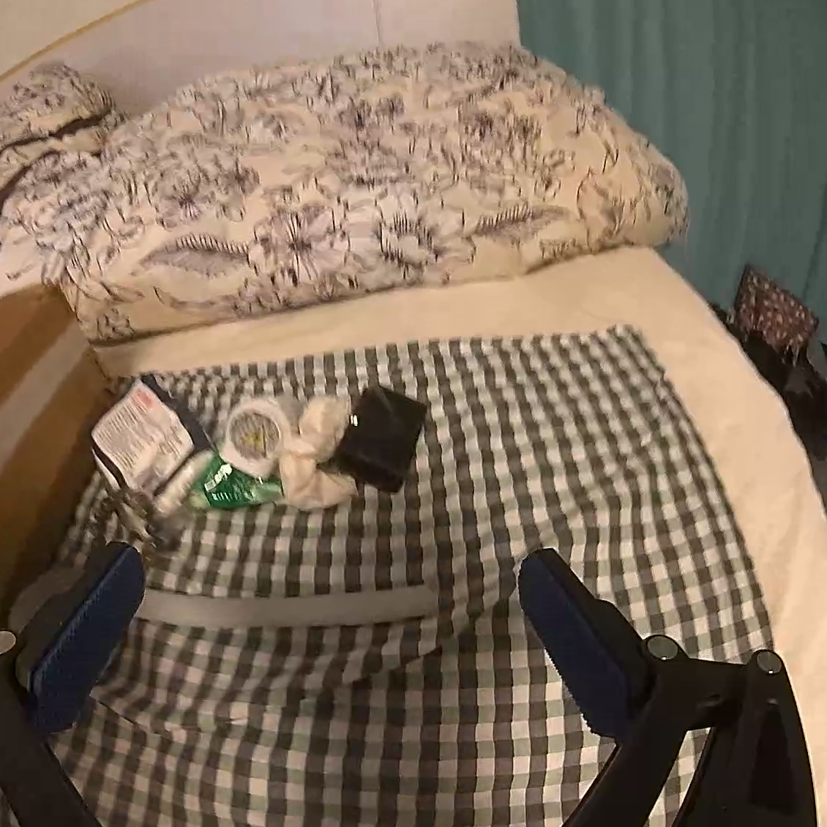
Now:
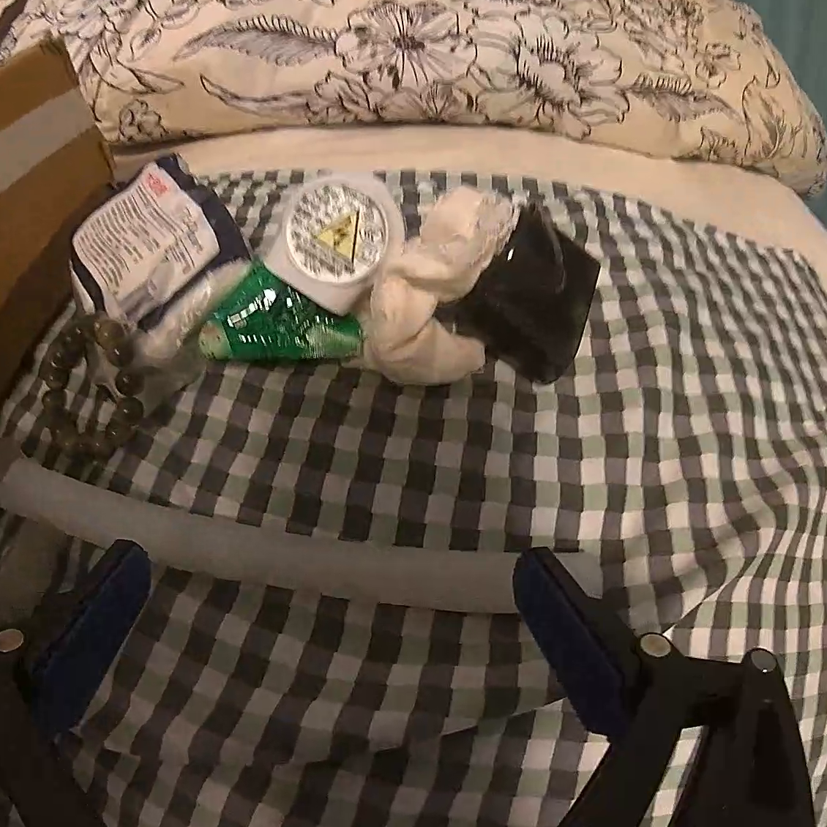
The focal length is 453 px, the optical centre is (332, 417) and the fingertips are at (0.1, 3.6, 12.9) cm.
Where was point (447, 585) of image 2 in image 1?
[340, 610]
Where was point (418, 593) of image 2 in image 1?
[325, 616]
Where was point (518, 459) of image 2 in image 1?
[380, 540]
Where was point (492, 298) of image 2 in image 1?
[349, 452]
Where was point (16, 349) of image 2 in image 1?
[65, 510]
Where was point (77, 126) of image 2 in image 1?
[78, 350]
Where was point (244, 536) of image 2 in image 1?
[232, 604]
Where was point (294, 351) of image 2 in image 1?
[245, 501]
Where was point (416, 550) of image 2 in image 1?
[323, 596]
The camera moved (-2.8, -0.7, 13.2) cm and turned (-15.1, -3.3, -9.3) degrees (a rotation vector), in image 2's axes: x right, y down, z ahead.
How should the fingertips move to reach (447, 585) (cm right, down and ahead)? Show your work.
In image 1: (340, 610)
Lens distortion: too large to triangulate
Depth by eye ≈ 12.8 cm
Right of the camera ≈ 3.5 cm
Down from the camera ≈ 5.1 cm
From the fingertips = (right, down, depth) − fingertips = (3.5, 5.1, 12.8) − (0.1, 3.6, 12.9) = (3.4, 1.5, -0.1) cm
Between the fingers? maybe
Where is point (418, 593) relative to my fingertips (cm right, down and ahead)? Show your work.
In image 1: (325, 616)
Lens distortion: too large to triangulate
Depth by eye ≈ 12.9 cm
Right of the camera ≈ 2.6 cm
Down from the camera ≈ 5.4 cm
From the fingertips = (right, down, depth) − fingertips = (2.6, 5.4, 12.9) − (0.1, 3.6, 12.9) = (2.5, 1.8, 0.0) cm
Between the fingers? maybe
